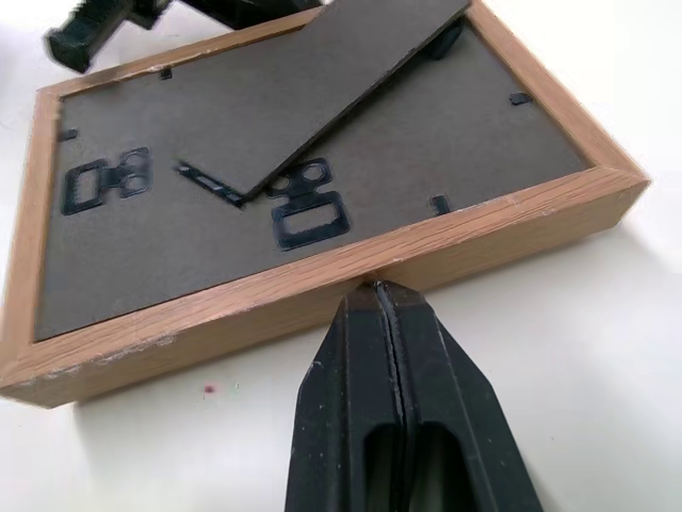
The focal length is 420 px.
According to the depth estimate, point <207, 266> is 108 millimeters from the camera.
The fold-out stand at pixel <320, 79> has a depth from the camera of 140 millimeters.
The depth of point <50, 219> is 125 millimeters.
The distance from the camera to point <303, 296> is 100 millimeters.
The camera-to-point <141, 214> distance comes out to 122 millimeters.
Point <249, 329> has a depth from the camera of 105 millimeters.
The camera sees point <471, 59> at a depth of 145 millimeters.
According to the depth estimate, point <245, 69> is 155 millimeters from the camera.
